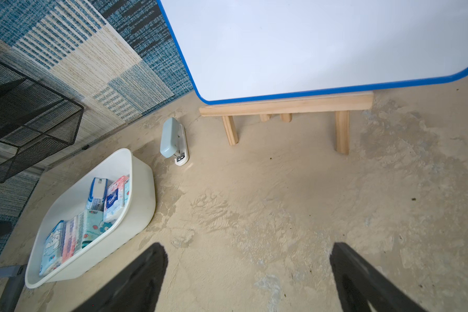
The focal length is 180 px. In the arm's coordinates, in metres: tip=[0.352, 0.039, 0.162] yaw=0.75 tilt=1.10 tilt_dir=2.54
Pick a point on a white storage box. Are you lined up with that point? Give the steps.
White storage box: at (121, 164)
Spot straight below the gripper: (298, 268)
Gap right in the image ≈ -0.338 m
Gap up in the image ≈ 0.181 m
Image right, in the arm's axes = (cos(yaw), sin(yaw)) = (cos(0.75), sin(0.75)) = (0.732, 0.682)
Image up, in the arm's axes = (-sin(yaw), cos(yaw)) = (-0.682, 0.732)
Move = gap right · image right + gap up · image up = -0.338 · (0.732, 0.682) + 0.181 · (-0.682, 0.732) = (-0.371, -0.098) m
Target = tip + move = (0.352, 0.039) + (-0.371, -0.098) = (-0.019, -0.059) m
Length of the move = √((-0.371)² + (-0.098)²) = 0.384 m
Lined up (within 0.02 m)? 0.384 ≥ 0.02, so no
